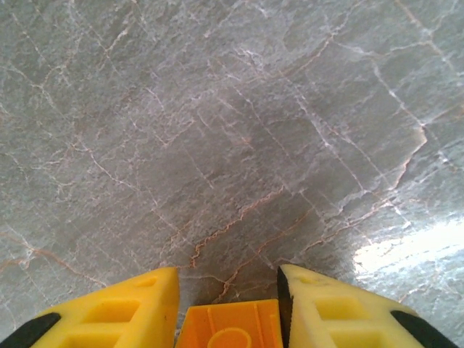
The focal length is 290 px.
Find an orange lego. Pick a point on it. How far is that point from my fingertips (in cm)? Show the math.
Where the fingertips would meet: pixel (232, 280), depth ≈ 9.4 cm
Orange lego: pixel (241, 324), depth ≈ 9.0 cm
Ahead = object depth - fingertip depth = 9.0 - 9.4 = -0.4 cm
Right of the fingertips ≈ 0.3 cm
Down from the fingertips ≈ 1.3 cm
Straight-line distance = √(ahead² + right² + down²) = √((-0.4)² + 0.3² + 1.3²) = 1.4 cm
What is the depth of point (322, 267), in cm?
9.1
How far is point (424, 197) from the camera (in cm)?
8.2
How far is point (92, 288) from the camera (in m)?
0.108
